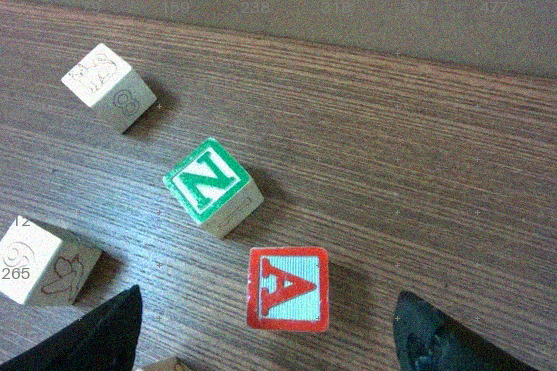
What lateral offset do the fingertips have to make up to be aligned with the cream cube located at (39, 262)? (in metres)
left: 0.099 m

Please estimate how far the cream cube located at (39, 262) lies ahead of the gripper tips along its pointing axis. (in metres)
roughly 0.044 m

